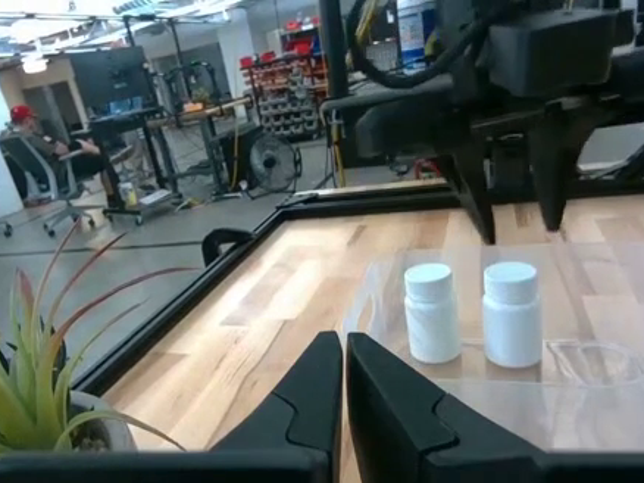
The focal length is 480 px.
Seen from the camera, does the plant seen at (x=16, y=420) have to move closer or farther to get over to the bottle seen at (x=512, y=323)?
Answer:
Farther.
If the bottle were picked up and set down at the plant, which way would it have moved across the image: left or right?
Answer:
Left.
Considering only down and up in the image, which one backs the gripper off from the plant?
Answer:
Up.
